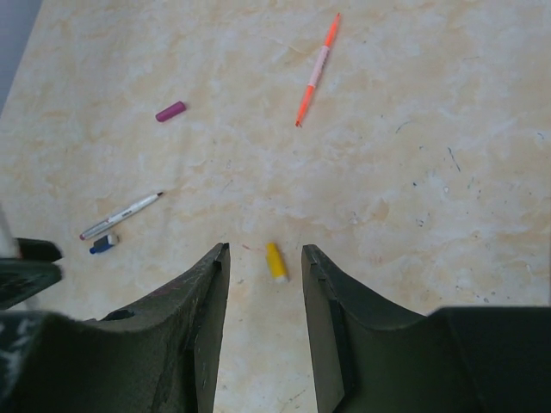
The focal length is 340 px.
To tow the purple cap at <178, 107> closer to the centre of the photo, which side of it should the rope be tied to, right or left?
Right

If this image had been mistakenly mirrored left-to-right, on which side of the yellow cap at <276, 264> would the purple cap at <178, 107> appear, left or right?
Right

If y coordinates were measured upward from the bottom edge of the photo, which of the yellow cap at <276, 264> or the purple cap at <178, 107> would have the larger y?
The purple cap

